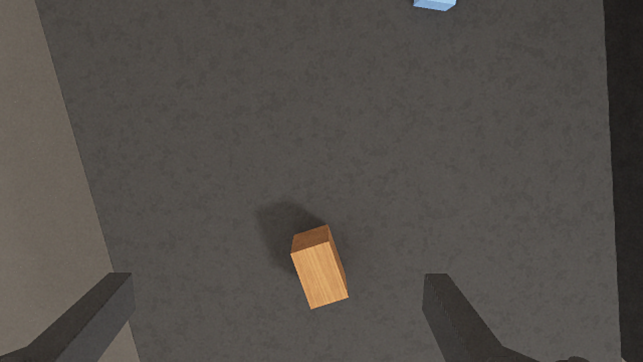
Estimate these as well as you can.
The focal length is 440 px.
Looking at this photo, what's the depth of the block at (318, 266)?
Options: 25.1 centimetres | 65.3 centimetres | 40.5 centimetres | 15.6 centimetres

40.5 centimetres

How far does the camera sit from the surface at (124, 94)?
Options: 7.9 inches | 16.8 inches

16.8 inches

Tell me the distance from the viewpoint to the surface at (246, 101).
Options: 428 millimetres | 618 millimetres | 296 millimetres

428 millimetres

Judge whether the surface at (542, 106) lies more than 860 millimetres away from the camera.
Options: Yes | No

No

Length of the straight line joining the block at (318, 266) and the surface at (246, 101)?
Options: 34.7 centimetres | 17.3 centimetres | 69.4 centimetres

17.3 centimetres

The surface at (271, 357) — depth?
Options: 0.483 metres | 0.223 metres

0.483 metres

